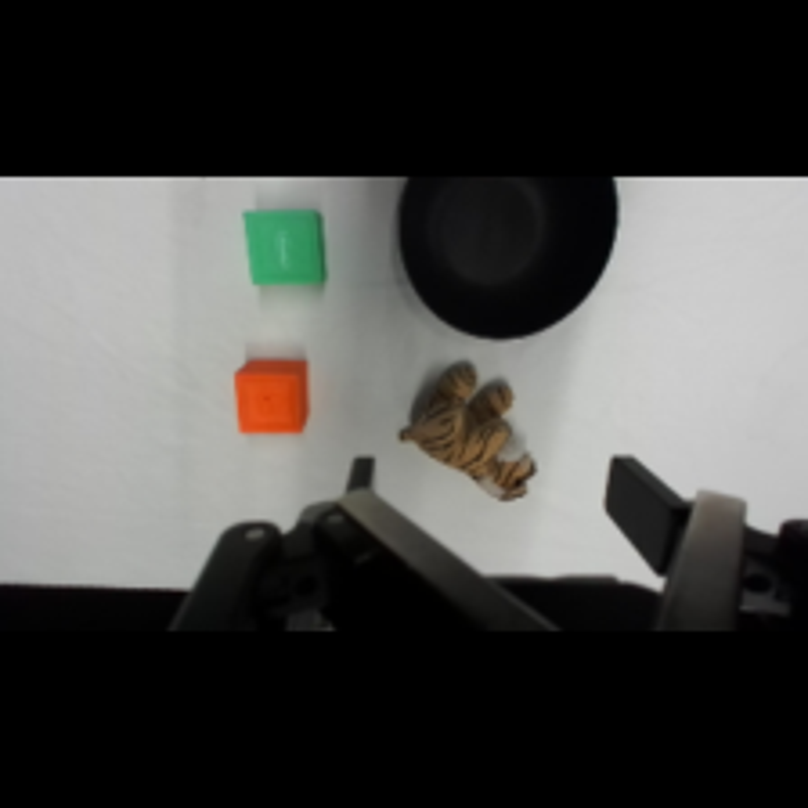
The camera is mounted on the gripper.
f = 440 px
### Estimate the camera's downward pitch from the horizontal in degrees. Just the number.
72

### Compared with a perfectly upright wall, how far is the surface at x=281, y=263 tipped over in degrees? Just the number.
84

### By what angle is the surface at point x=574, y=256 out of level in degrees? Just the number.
63

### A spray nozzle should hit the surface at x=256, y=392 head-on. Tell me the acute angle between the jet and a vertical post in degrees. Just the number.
3

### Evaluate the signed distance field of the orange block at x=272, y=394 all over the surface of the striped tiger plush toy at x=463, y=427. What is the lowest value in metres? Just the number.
0.089

